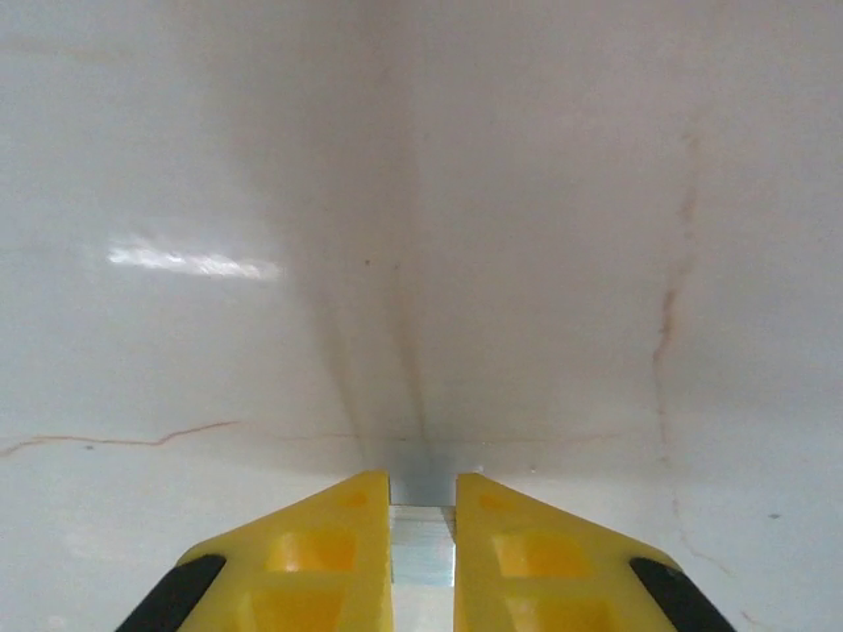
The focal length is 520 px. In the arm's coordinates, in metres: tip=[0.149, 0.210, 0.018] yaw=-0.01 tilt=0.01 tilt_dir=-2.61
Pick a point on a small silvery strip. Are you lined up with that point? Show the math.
Small silvery strip: at (422, 543)
Where the gripper would land: (426, 472)
Error right in the image ≈ 0.000 m
Error up in the image ≈ -0.014 m
Image right, in the arm's axes = (cos(yaw), sin(yaw)) = (cos(-0.01), sin(-0.01)) = (1.000, -0.010)
Image up, in the arm's axes = (-sin(yaw), cos(yaw)) = (0.010, 1.000)
Move = error right · image right + error up · image up = 0.000 · (1.000, -0.010) + (-0.014) · (0.010, 1.000) = (0.000, -0.014) m
Goal = tip + move = (0.149, 0.210) + (0.000, -0.014) = (0.149, 0.196) m
Length of the move = √(0.000² + (-0.014)²) = 0.014 m
Lined up (within 0.02 m)? 0.014 < 0.02, so yes
